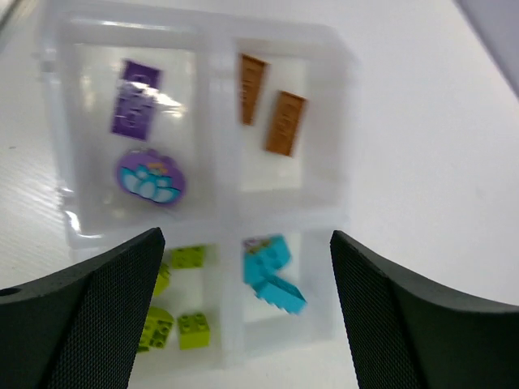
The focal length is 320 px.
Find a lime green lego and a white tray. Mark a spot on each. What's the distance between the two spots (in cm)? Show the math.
Lime green lego: pixel (193, 327), depth ≈ 33.8 cm
White tray: pixel (247, 192), depth ≈ 35.2 cm
Difference in the image plane ≈ 15.6 cm
Depth difference = 35.2 - 33.8 = 1.4 cm
Total distance = √(difference in the image plane² + depth difference²) = √(15.6² + 1.4²) = 15.7 cm
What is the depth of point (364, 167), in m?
0.402
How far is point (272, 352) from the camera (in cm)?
41.7
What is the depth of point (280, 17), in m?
0.321
